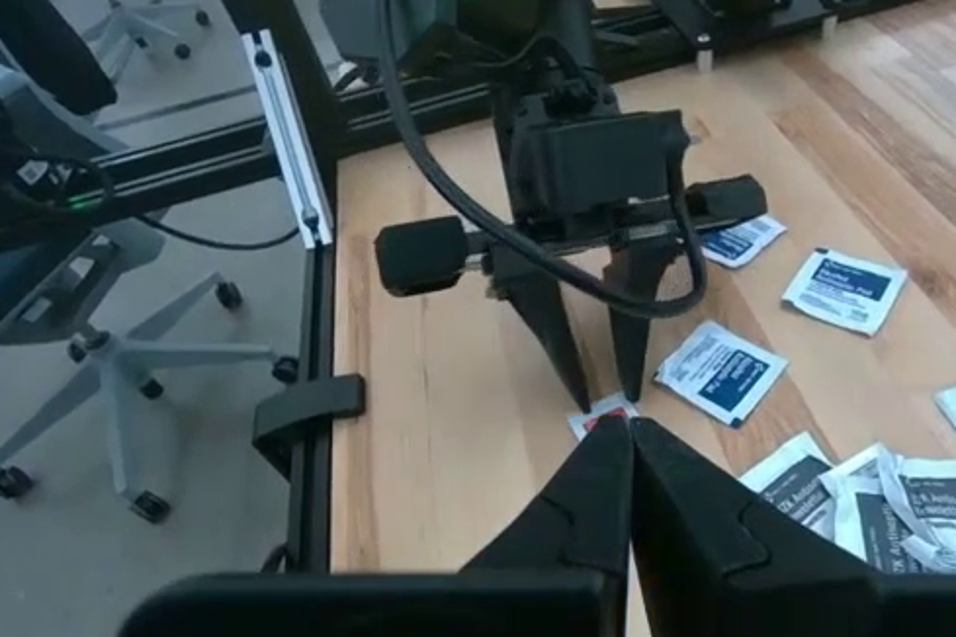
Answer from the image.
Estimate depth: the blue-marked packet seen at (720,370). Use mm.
320 millimetres from the camera.
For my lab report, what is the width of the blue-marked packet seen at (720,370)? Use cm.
Probably around 4.8 centimetres.
